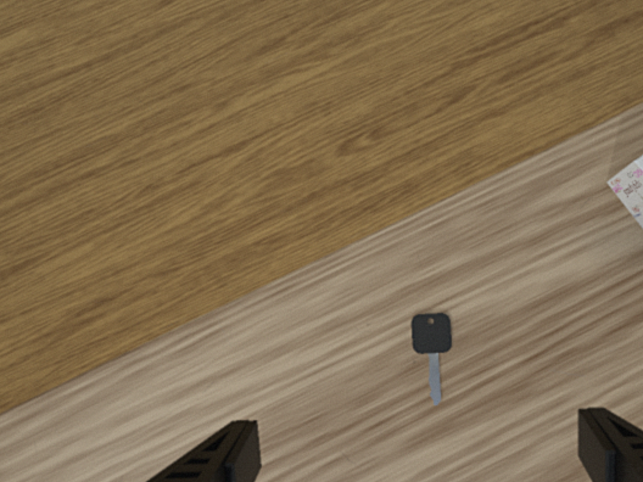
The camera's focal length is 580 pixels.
Input: depth from camera for the point at (398, 347)
Output: About 0.373 m.
Input: In this photo, does the key at (431, 345) lie less than 0.8 m from the point the shot was taken from?
Output: Yes.
Input: The point at (357, 455) and the point at (22, 352): which of them is farther from the lens?
Output: The point at (22, 352).
Input: Find the distance between the point at (101, 73) and the camera.
Output: About 1.236 m.
Input: Is the point at (285, 5) less than 0.7 m away from where the picture was taken?
Output: No.
